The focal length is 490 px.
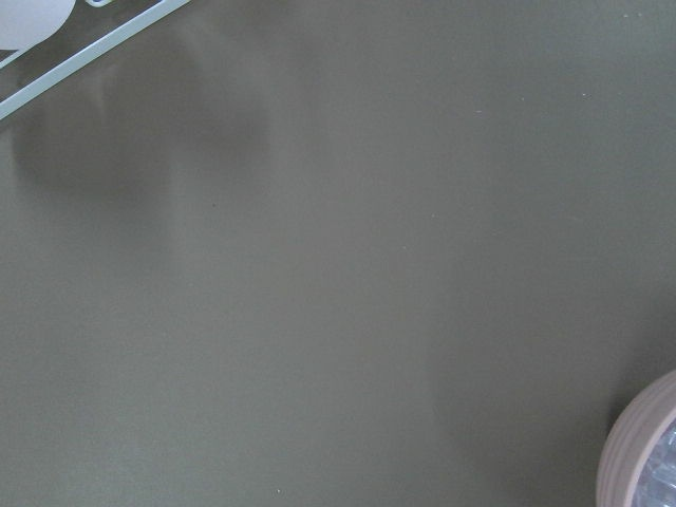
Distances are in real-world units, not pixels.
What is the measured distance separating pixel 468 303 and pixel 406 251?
5.6 cm

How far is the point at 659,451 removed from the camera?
0.28 meters

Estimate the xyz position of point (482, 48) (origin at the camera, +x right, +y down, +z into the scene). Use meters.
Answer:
(0.101, -0.147, 0.345)

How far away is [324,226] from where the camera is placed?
0.34m

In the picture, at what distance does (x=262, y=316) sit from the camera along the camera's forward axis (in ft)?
1.13

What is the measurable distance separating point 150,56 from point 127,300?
0.573ft

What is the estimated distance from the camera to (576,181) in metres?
0.34

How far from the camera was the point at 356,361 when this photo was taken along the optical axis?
341 millimetres

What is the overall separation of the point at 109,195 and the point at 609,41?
0.37 meters

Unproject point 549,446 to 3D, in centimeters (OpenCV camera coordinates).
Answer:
(14.5, 13.1, 33.7)

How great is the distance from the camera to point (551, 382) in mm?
338

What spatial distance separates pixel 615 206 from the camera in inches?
13.41

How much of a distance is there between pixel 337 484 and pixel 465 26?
332 mm

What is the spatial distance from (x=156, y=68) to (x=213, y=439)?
0.27 metres

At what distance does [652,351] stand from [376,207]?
214 mm

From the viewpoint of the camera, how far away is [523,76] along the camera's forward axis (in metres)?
0.34

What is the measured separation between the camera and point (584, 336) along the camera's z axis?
339mm

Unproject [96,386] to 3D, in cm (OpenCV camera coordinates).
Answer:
(-17.0, 9.1, 34.5)
